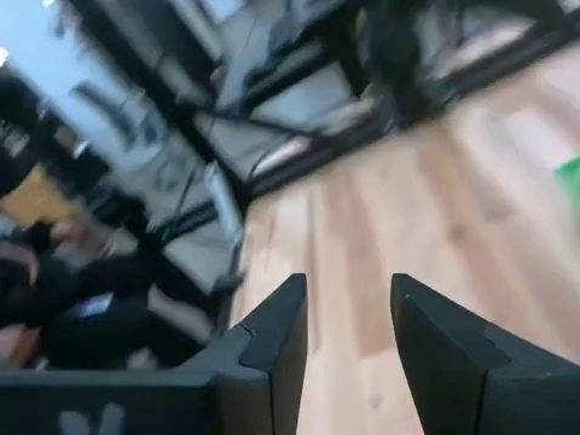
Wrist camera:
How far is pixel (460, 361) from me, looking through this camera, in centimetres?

Roughly 6.3cm

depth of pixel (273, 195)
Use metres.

Roughly 0.755m

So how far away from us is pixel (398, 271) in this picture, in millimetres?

Roughly 459mm

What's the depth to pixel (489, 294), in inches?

Roughly 14.8in

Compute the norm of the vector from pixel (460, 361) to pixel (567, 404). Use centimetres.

Roughly 2.3cm

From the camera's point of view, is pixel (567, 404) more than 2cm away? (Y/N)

Y

